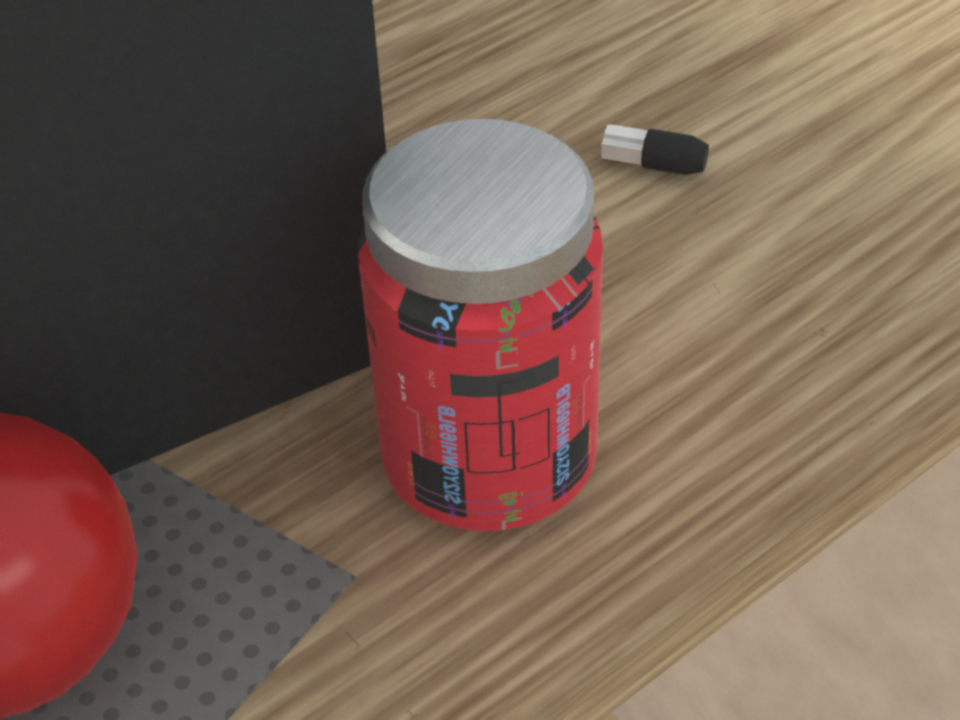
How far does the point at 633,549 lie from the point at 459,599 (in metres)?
0.053

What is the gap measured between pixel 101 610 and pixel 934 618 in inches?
29.18

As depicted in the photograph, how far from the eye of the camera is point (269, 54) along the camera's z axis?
437mm

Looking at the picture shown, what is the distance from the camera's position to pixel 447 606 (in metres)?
0.472

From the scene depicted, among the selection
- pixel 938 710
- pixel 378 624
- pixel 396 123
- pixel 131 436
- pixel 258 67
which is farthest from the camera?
pixel 938 710

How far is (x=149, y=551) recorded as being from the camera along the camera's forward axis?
486 millimetres

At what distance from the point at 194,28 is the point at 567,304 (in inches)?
4.62

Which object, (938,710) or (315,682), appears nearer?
(315,682)

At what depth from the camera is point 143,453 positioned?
0.508 m

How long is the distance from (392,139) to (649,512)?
19.6 cm

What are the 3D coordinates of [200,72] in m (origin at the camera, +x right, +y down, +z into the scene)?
(-0.072, -0.074, 0.429)

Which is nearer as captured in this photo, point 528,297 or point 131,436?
point 528,297

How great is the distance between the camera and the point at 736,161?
1.977 feet

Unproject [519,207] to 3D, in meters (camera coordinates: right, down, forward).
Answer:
(0.010, -0.039, 0.425)

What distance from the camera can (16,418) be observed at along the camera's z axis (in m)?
0.437

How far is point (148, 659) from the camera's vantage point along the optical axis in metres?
0.460

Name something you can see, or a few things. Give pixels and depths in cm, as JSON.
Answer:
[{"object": "plug", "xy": [655, 149], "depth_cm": 59.1}]

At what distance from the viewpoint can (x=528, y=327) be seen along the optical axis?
1.396 feet
